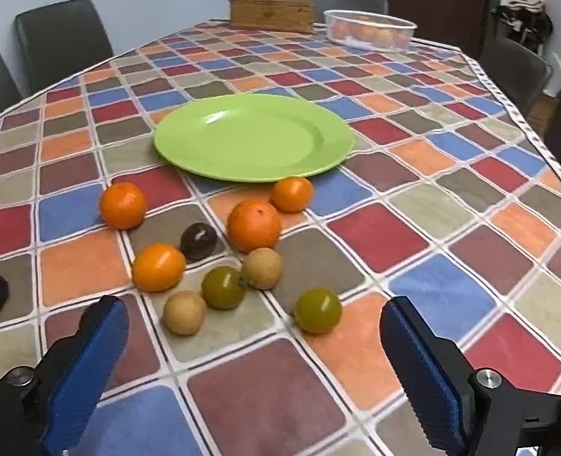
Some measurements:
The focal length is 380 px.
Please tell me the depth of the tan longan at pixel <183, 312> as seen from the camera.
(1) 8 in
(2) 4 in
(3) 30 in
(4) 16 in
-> 1
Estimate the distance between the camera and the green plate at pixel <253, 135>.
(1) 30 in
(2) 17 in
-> 2
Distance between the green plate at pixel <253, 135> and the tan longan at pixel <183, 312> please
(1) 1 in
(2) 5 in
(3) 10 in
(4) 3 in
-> 3
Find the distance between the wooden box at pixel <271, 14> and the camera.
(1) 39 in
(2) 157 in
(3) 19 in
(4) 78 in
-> 1
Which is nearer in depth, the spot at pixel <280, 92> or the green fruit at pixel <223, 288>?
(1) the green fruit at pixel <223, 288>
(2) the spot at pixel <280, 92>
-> 1
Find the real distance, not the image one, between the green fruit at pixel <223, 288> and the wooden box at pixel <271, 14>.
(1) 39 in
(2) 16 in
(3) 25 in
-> 1
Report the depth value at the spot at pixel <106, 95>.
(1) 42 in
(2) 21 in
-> 2
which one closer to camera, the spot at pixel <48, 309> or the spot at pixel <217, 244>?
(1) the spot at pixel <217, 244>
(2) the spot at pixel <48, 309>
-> 2
